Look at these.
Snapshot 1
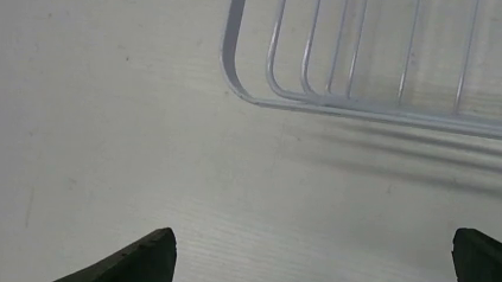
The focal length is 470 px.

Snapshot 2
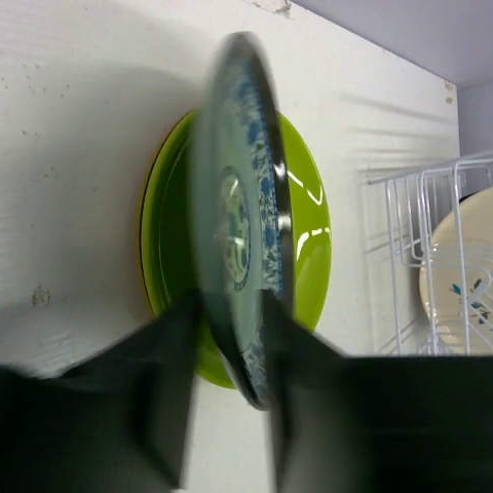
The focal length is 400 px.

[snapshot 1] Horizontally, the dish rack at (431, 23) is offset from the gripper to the right.
